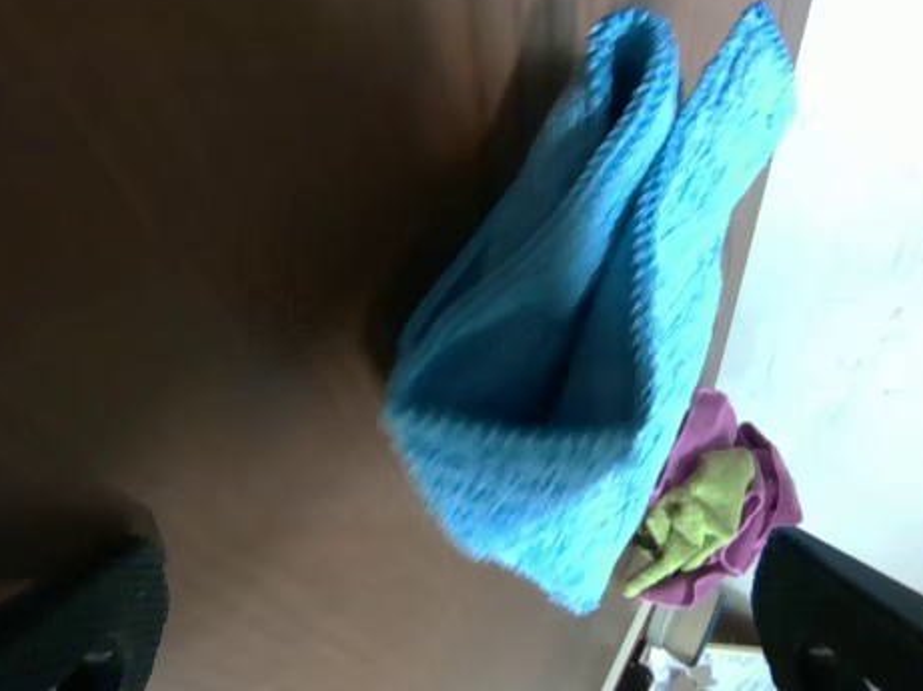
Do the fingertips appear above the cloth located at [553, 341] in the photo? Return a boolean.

False.

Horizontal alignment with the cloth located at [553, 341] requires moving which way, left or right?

Right for the cloth located at [553, 341].

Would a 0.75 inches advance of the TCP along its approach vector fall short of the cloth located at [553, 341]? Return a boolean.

true

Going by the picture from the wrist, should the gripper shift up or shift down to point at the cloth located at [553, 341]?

The answer is up.

